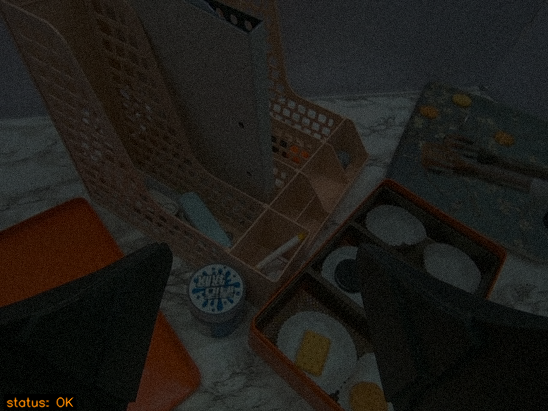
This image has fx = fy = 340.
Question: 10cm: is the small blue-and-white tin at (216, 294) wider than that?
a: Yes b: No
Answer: b: No

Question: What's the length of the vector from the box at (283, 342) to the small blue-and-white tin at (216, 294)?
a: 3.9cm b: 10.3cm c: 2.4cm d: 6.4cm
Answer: b: 10.3cm

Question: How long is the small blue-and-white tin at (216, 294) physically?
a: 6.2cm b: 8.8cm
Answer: b: 8.8cm

